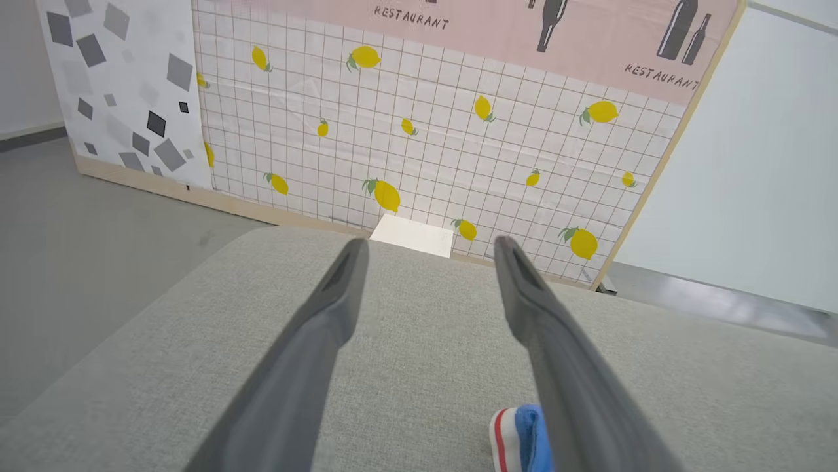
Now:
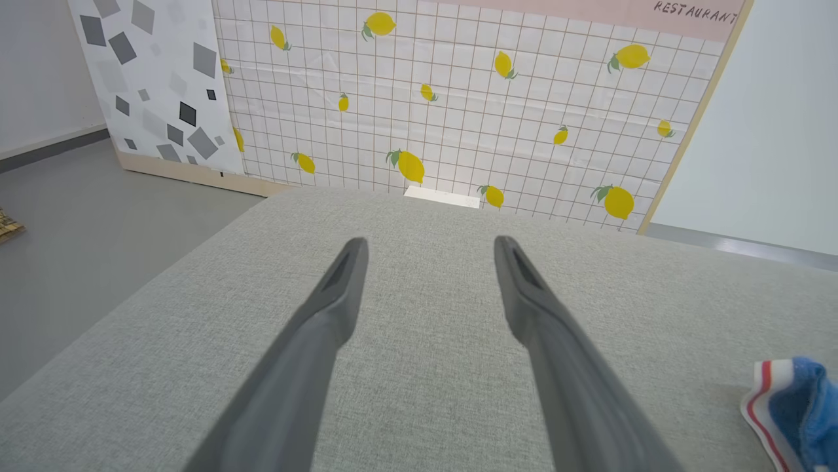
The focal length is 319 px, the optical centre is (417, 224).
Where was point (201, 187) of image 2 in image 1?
[165, 198]
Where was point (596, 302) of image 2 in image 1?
hidden
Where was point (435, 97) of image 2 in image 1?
[415, 131]
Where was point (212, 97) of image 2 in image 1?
[184, 109]
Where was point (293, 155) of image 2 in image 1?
[266, 174]
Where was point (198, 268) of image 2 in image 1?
[160, 329]
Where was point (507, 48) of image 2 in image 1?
[487, 93]
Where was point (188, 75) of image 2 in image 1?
[160, 85]
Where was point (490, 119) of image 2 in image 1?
[467, 157]
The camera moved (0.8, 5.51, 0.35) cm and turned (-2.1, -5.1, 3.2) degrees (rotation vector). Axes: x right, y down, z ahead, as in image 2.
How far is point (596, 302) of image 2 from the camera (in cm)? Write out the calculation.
In image 1: hidden, so can't triangulate
Depth ≈ 27.6 cm
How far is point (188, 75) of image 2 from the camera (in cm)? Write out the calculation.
In image 1: (160, 85)
Lens distortion: small
With the camera's turn undone = (160, 85) rotated by (2.1, 5.1, -3.2) degrees = (193, 94)
Shift in y = 94 − 75 = 19 px
Pixels from centre = 94 − 224 = -130 px
Depth = (focal length × move down − pixels from centre × move ahead) ÷ shift = (319 × 5.51 − (-130) × 0.35) ÷ 19 = (1757.69 − (-45.5)) ÷ 19 = 1803.19 ÷ 19 = 94.9 cm
